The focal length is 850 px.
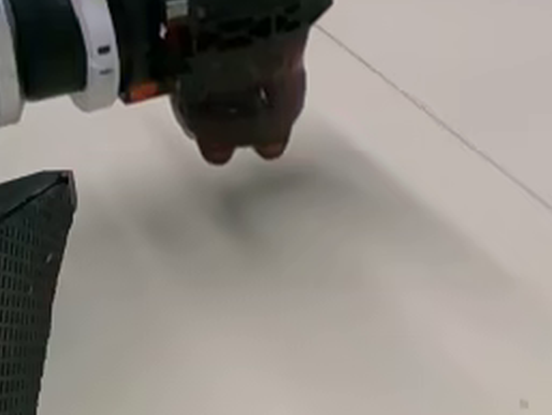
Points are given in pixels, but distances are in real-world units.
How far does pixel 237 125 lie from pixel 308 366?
4.56 inches

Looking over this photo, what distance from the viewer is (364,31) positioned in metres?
0.61

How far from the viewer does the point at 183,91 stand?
1.192 ft

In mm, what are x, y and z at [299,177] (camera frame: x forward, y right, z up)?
(448, 10, 16)

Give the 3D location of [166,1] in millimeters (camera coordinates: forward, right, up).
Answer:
(333, -45, 82)

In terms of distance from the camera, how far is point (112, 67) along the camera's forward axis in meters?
0.33

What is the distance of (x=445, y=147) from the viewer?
0.47m

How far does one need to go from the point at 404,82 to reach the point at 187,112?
20.2 centimetres

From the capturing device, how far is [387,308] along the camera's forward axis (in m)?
0.36

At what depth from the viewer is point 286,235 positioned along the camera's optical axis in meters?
0.41

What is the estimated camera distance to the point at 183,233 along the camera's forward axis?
40.6 centimetres

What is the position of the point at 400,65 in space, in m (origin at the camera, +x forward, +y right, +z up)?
(0.560, 0.080, 0.093)

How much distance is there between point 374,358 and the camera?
34.1 centimetres

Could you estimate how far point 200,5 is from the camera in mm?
338
